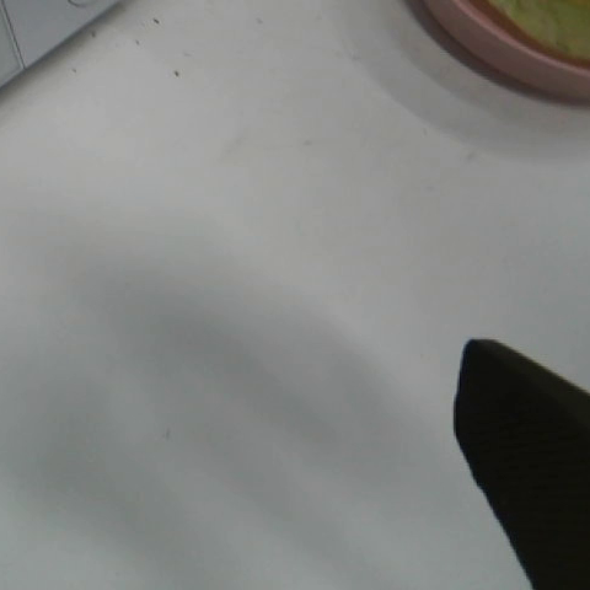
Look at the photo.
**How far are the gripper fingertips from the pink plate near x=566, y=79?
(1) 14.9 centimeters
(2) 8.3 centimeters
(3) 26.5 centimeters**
3

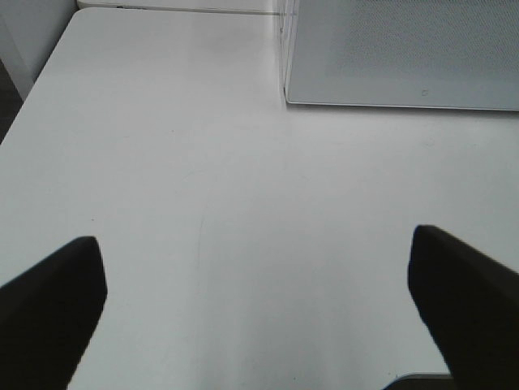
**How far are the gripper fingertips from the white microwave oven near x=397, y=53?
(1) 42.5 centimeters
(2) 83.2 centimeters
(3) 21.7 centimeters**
1

